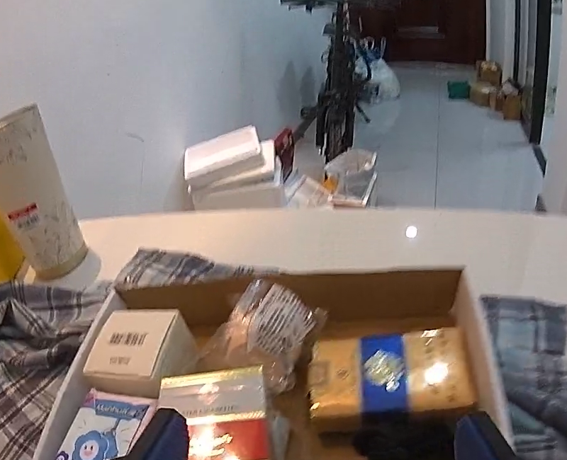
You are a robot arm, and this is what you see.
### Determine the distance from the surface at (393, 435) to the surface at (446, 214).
0.260 m

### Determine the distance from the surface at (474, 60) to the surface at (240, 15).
2.628 m

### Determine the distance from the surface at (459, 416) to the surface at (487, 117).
2.788 m

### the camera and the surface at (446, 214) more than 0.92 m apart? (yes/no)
No

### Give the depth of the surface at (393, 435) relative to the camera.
0.182 m

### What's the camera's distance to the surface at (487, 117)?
2.550 m

